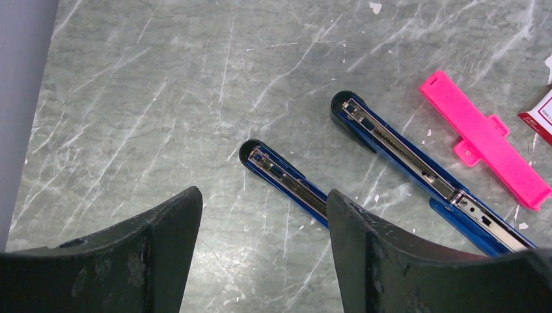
From the viewpoint of this photo, the point at (157, 53) is 28.9 cm away.
The z-distance from the camera to the point at (142, 83) is 29.0 cm.
From the lens, the point at (270, 145) is about 28.4 cm away.
Measured from the camera, the point at (392, 192) is 27.8 cm away.
The estimated distance from the point at (108, 147) to the point at (270, 145) is 17.0 cm.
The camera is separated from the point at (108, 147) by 29.2 cm.
The point at (241, 73) lies at roughly 28.5 cm from the camera.
